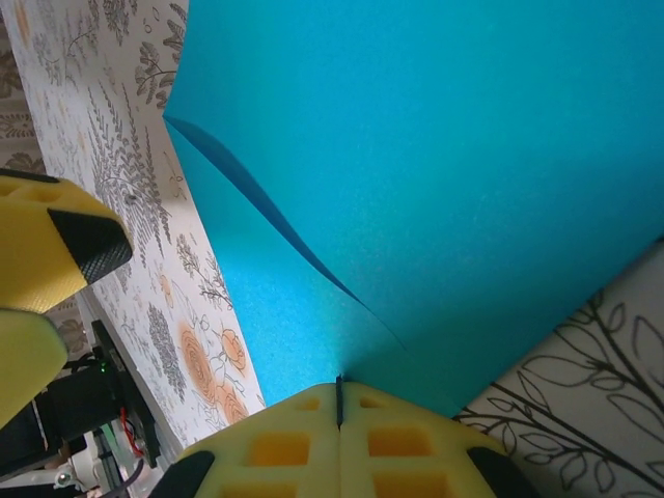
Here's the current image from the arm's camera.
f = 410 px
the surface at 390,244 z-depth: 0.070 metres
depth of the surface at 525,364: 0.058 metres
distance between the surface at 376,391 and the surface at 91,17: 0.208 metres
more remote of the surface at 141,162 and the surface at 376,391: the surface at 141,162
